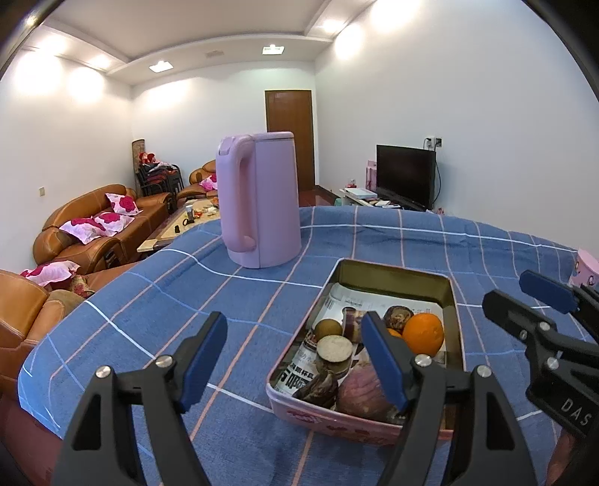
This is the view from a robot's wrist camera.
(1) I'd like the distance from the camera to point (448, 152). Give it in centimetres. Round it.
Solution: Looks like 124 centimetres.
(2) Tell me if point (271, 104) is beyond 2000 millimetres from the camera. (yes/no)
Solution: yes
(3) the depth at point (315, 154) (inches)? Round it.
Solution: Approximately 161 inches.
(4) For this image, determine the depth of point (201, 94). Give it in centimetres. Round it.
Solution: Point (201, 94) sits about 314 centimetres away.
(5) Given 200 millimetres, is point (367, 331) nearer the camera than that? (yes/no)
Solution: yes
